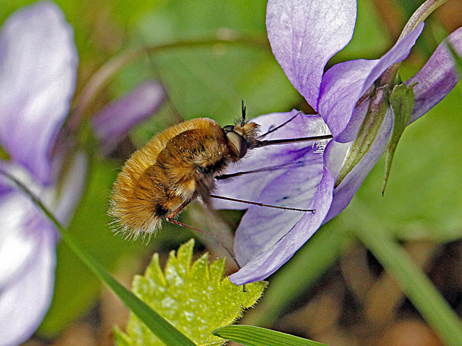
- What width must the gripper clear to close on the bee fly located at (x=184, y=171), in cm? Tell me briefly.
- Around 0.6 centimeters, I'd say.
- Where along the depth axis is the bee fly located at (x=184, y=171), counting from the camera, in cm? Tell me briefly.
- Its depth is about 6.5 centimeters.
